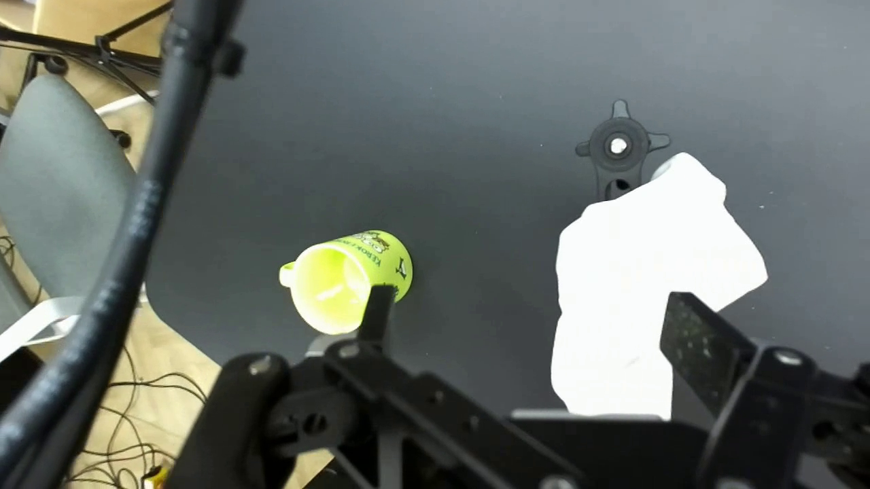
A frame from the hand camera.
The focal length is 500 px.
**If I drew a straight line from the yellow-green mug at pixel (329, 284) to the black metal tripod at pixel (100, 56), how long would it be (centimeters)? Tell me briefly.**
About 101.3 cm, straight-line.

